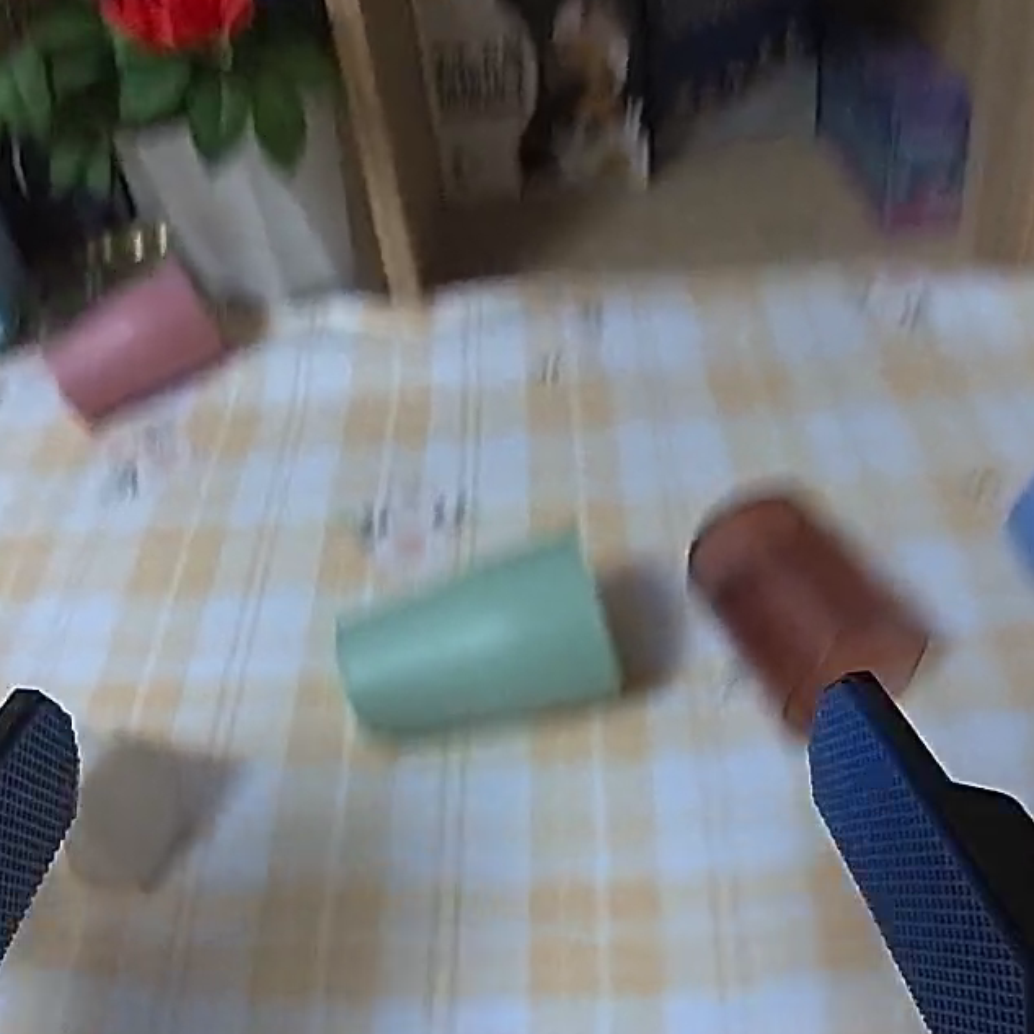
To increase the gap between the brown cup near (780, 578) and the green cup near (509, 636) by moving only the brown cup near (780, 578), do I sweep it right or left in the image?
right
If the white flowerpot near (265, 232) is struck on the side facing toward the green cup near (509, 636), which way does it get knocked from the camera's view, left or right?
left
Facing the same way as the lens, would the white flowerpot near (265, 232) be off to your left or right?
left
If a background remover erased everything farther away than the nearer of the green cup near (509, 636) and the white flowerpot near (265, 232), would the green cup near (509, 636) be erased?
no
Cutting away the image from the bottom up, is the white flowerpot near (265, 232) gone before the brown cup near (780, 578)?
no
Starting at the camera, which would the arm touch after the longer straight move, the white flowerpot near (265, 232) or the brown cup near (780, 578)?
the white flowerpot
